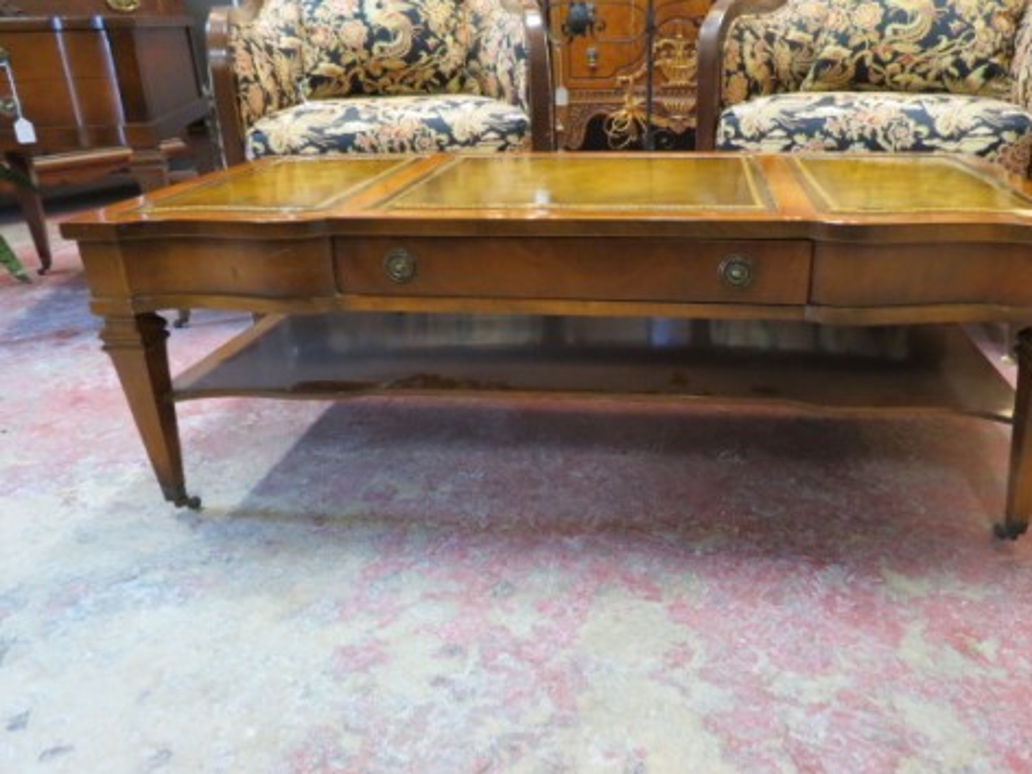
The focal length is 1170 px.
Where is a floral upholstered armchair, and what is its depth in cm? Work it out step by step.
Pixel: (379, 55)
Edges: (208, 51), (545, 55)
Span in the image = sqrt((545 - 208)^2 + (55 - 51)^2) = 337 px
Physical span ≈ 64.7 cm
Depth = focal length * physical span / span in the image = 1170 * 64.7 / 337 = 224.6 cm
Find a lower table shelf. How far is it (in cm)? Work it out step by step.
Pixel: (608, 359)
Edges: (195, 366), (1002, 372)
Span in the image = sqrt((1002 - 195)^2 + (372 - 366)^2) = 807 px
Physical span ≈ 105.4 cm
Depth = focal length * physical span / span in the image = 1170 * 105.4 / 807 = 152.8 cm
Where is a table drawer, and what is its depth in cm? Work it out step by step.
Pixel: (576, 267)
Edges: (335, 267), (807, 272)
Span in the image = sqrt((807 - 335)^2 + (272 - 267)^2) = 472 px
Physical span ≈ 54.1 cm
Depth = focal length * physical span / span in the image = 1170 * 54.1 / 472 = 134.1 cm
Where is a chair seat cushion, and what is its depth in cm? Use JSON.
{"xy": [880, 125], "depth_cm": 198.8}
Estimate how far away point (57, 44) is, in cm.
203.0
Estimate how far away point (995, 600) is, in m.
1.323
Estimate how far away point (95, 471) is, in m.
1.605
